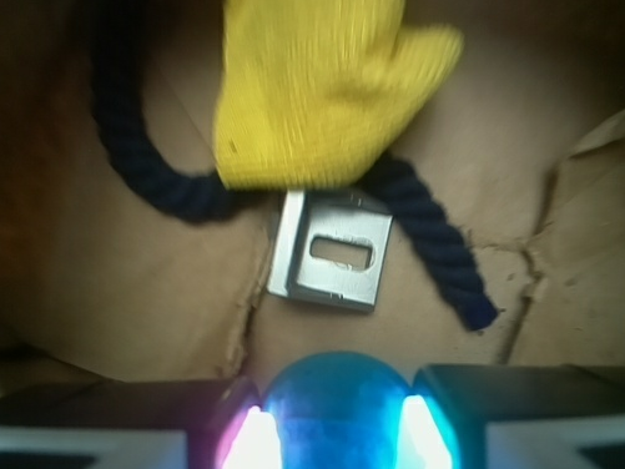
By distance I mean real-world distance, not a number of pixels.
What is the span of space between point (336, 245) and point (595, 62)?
12.6 cm

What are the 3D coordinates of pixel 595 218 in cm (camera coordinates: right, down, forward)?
(10.9, -0.6, 15.2)

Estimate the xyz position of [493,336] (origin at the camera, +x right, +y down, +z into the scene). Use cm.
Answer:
(7.0, 3.9, 15.4)

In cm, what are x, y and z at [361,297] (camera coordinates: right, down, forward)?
(1.8, 2.4, 15.6)

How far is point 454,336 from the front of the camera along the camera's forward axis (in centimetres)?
15.3

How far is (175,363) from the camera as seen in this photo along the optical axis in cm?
15.8

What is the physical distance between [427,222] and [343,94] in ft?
0.220

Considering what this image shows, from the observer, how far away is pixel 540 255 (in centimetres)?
15.3

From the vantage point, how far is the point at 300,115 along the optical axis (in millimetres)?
109

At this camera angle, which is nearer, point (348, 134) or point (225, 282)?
point (348, 134)

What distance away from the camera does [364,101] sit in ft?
0.339

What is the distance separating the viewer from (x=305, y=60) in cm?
10.6

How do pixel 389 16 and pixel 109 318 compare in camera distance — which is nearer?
pixel 389 16

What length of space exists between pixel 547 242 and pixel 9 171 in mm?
206

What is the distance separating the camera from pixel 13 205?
15.4 cm

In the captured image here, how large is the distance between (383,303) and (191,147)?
3.92 inches

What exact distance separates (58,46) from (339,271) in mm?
138

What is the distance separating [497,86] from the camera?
0.164m

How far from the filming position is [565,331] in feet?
0.495

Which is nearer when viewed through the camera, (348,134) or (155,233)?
(348,134)

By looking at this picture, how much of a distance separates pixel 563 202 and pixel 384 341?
8.6cm
